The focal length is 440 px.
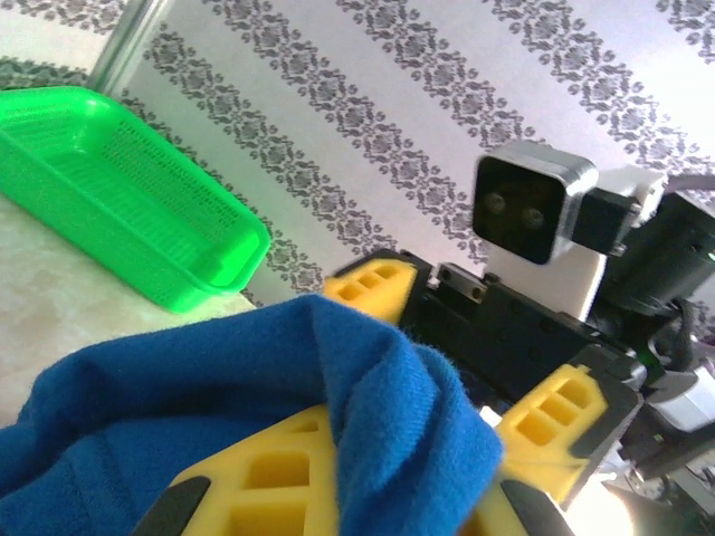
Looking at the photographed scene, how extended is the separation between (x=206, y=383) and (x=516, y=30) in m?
0.676

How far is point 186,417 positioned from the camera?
0.340 ft

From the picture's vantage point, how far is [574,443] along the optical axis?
131mm

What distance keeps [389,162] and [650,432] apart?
49.1 centimetres

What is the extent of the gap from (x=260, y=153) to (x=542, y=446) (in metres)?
0.691

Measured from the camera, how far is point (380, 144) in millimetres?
695

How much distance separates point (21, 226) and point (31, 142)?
5.57 inches

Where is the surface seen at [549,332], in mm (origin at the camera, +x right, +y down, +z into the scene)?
(85, 26, 187)

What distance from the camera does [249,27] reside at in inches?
26.58

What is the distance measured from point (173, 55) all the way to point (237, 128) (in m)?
0.155

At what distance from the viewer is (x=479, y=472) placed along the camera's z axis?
6.1 cm

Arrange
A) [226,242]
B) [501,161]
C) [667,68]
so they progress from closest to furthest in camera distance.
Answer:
[501,161] < [667,68] < [226,242]

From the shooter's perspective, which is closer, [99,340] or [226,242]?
[99,340]

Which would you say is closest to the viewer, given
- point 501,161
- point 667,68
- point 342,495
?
point 342,495

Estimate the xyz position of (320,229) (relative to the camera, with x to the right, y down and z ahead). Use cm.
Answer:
(-5.2, -7.3, 76.4)

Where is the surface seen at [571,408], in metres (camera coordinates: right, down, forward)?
(0.072, 0.045, 0.142)

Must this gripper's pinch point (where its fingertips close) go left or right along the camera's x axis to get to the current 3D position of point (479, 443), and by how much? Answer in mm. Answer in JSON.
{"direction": "right", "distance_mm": 18}

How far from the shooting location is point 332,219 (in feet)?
2.471

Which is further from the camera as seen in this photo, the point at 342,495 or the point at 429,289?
the point at 429,289

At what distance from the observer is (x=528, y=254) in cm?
18.3

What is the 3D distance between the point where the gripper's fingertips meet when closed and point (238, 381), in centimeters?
2.7

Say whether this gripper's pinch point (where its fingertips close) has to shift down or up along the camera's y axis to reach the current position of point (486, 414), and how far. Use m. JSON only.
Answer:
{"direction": "down", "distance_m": 0.034}

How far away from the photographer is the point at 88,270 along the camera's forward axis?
56.2cm

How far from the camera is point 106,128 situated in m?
0.705

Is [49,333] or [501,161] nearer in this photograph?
[501,161]

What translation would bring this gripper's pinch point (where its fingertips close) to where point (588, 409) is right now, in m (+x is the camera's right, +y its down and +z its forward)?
(0.077, 0.011, 0.048)

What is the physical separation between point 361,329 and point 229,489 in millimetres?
32
